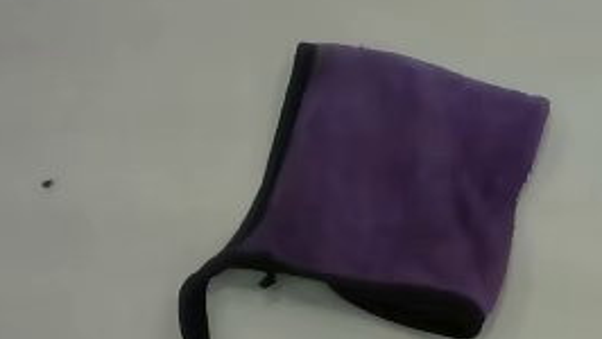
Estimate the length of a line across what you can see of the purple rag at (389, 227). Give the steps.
Real size ≈ 10.6 cm
Edge pixels: (259, 193), (507, 258)
Size in the image = sqrt((507 - 259)^2 + (258 - 193)^2) = 256 px
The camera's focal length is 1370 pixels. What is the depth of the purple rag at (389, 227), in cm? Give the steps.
Distance = focal length * real size / size in the image = 1370 * 10.6 / 256 = 56.7 cm
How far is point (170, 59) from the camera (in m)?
0.609
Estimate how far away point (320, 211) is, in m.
0.560
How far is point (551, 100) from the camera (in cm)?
60.6
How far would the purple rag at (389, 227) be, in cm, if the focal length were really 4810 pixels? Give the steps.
Distance = focal length * real size / size in the image = 4810 * 10.6 / 256 = 199.2 cm
